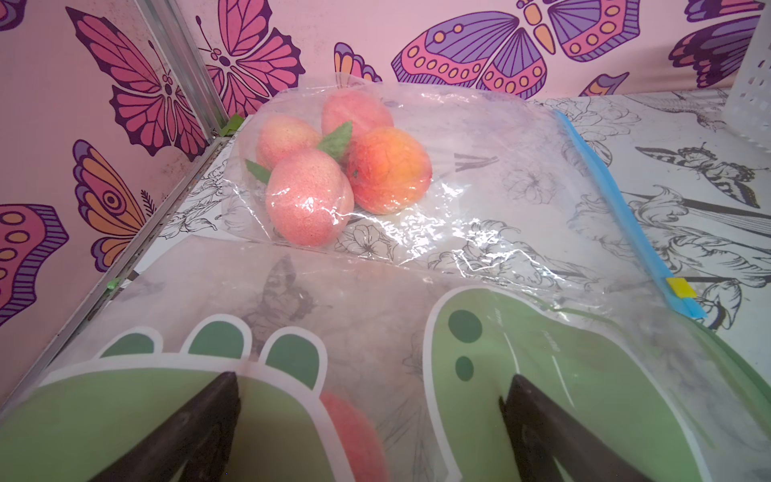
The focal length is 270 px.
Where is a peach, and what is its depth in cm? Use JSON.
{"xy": [389, 163], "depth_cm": 20.9}
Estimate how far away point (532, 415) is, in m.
0.079
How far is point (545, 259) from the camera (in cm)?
20.5
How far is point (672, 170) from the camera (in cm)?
25.7
